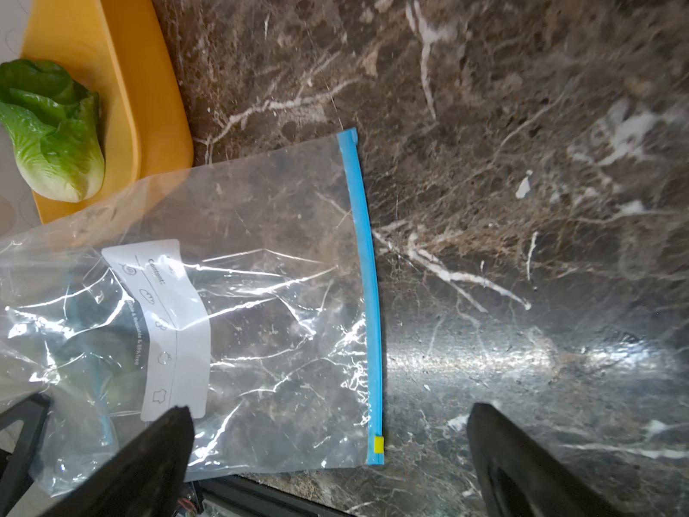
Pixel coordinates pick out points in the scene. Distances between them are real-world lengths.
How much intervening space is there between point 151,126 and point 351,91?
7.71 inches

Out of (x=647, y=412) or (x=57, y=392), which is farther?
(x=57, y=392)

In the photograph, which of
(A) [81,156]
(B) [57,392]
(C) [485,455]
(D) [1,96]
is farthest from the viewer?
(A) [81,156]

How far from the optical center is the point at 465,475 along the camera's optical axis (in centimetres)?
22.7

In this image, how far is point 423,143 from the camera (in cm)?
19.9

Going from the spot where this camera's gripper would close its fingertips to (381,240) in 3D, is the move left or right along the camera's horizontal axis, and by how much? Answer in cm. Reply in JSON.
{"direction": "right", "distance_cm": 3.3}

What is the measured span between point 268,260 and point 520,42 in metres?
0.24

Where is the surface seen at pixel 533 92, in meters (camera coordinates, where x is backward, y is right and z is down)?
(-0.166, 0.105, -0.086)

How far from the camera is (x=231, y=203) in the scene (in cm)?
29.9

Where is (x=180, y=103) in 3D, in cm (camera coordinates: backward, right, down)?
(-30.7, -18.1, -15.9)

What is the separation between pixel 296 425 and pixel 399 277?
0.671ft

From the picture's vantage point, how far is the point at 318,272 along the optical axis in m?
0.26

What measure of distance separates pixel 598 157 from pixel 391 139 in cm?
11.6

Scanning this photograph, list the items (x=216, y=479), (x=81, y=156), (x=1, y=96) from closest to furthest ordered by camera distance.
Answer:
(x=1, y=96) → (x=81, y=156) → (x=216, y=479)

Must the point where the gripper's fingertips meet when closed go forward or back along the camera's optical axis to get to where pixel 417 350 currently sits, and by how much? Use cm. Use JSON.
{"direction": "forward", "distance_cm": 13.3}

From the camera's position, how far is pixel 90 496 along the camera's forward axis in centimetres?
5.7

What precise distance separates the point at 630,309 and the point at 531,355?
54mm

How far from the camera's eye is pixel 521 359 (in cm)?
19.4

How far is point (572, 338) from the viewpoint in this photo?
178 millimetres

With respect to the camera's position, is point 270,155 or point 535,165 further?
point 270,155

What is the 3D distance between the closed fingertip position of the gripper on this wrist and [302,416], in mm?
242

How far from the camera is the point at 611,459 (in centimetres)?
18.0

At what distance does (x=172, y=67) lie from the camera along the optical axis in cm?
31.6

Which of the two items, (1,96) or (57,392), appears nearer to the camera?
(57,392)

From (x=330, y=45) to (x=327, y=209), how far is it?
0.380 ft

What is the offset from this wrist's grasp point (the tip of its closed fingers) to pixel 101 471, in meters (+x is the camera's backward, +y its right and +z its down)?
(0.031, -0.052, -0.004)

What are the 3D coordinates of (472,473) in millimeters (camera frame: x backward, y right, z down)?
(-224, 95, 151)
